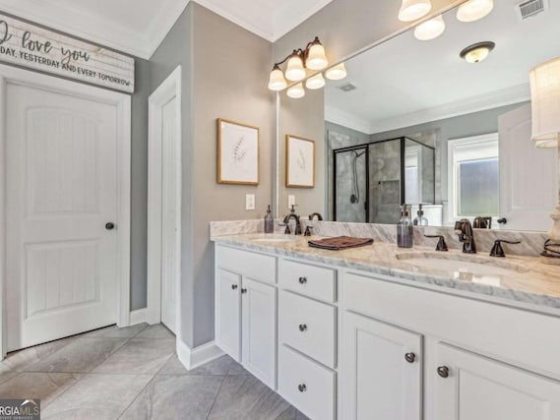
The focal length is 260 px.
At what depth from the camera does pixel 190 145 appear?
1.86 meters

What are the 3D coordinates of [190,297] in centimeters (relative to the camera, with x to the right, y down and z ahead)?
(-61, 61, 186)

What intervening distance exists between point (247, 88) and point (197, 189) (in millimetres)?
921

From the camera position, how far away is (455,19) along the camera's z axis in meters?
1.25

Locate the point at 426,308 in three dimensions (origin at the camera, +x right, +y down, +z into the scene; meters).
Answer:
(0.48, 0.32, 0.83)

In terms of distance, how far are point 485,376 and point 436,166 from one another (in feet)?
3.13

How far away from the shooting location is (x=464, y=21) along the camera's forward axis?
1219 millimetres

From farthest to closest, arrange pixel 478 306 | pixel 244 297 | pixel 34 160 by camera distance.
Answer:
pixel 34 160 > pixel 244 297 > pixel 478 306

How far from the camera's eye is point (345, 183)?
1.80 metres

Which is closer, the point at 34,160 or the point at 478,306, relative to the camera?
the point at 478,306

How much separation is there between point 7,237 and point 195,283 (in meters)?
1.44

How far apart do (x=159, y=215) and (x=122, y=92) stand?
1.15 metres

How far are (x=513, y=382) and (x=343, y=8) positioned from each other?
2094 mm

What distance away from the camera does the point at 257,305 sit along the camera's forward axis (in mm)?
1513

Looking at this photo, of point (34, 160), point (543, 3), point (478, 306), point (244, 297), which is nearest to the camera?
point (478, 306)

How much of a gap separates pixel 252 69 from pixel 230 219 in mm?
1219

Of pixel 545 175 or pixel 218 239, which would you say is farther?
pixel 218 239

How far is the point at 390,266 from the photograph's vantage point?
36.6 inches

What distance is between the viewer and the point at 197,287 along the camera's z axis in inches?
73.1

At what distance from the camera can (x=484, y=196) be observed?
1.19 m

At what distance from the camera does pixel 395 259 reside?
1.09 meters

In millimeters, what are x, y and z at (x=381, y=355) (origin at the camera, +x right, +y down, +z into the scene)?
(375, 535, 954)

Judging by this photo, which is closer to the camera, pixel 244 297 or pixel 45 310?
pixel 244 297
